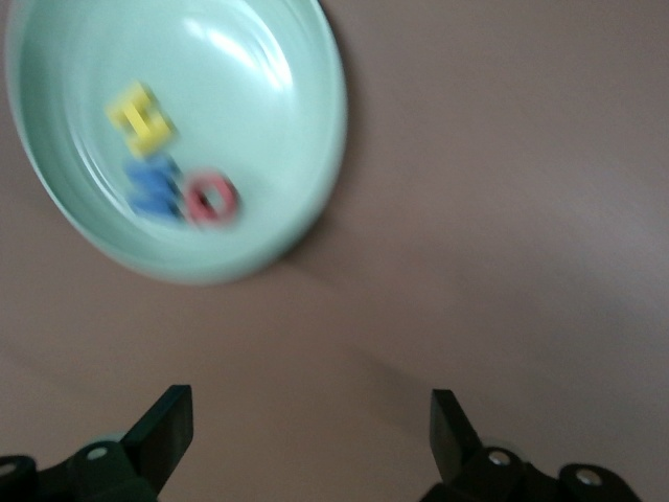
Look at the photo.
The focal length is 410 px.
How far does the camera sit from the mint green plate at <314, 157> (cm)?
Roughly 23.5 cm.
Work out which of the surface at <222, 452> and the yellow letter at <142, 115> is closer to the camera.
The yellow letter at <142, 115> is closer to the camera.
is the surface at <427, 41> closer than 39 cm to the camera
yes
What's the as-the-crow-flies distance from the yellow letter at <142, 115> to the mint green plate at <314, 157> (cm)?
About 11.1 cm apart.
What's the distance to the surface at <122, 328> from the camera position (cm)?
About 30.0 cm from the camera.
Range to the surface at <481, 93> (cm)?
Depth: 22.3 cm.
